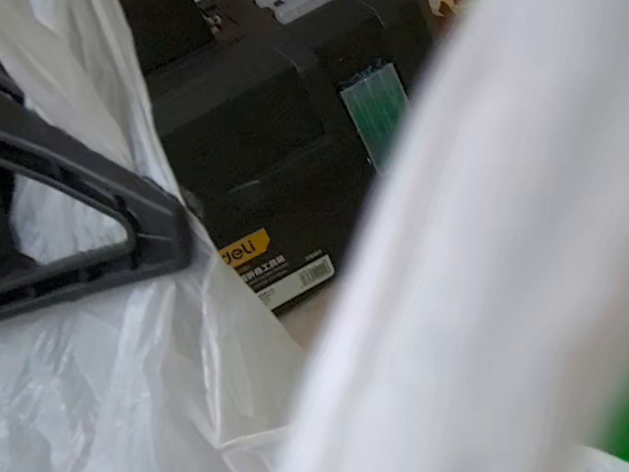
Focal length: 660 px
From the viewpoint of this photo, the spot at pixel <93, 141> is 18 centimeters away.
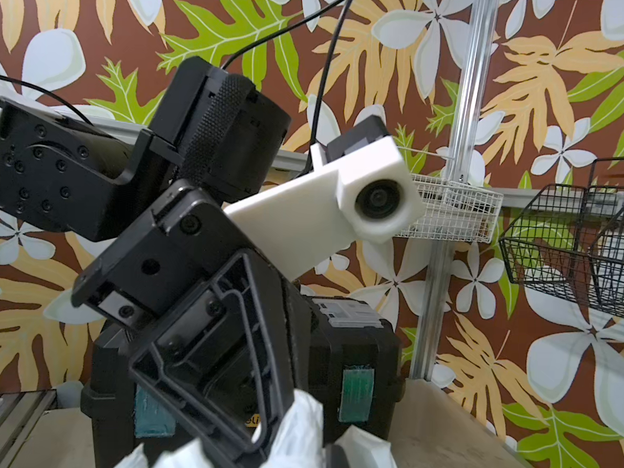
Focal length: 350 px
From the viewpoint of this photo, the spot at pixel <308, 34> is 63 centimeters away.
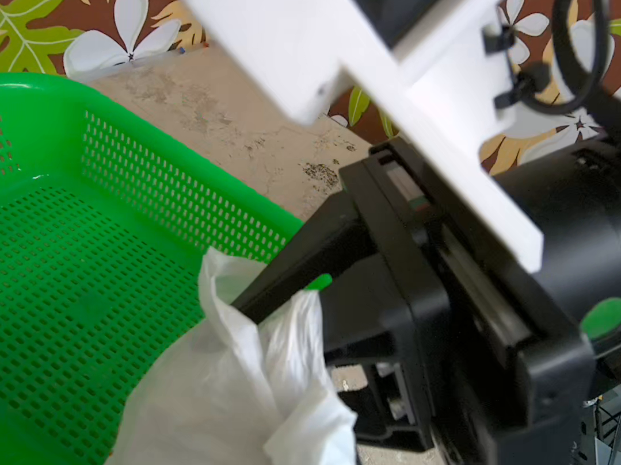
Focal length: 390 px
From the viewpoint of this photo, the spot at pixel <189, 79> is 66 centimeters away.
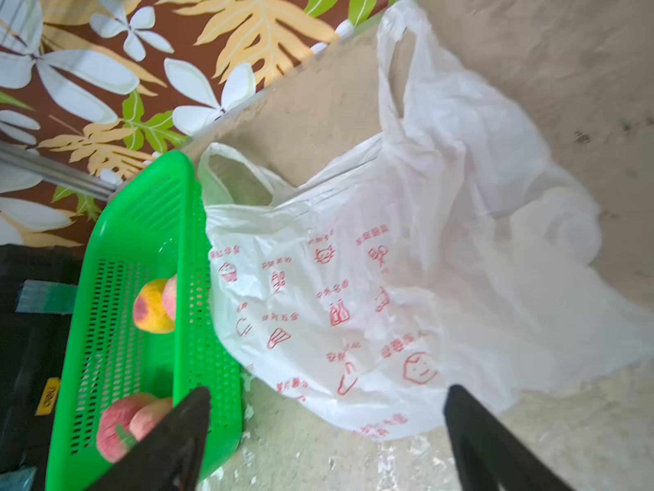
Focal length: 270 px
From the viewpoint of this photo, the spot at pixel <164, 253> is 49 centimeters away.
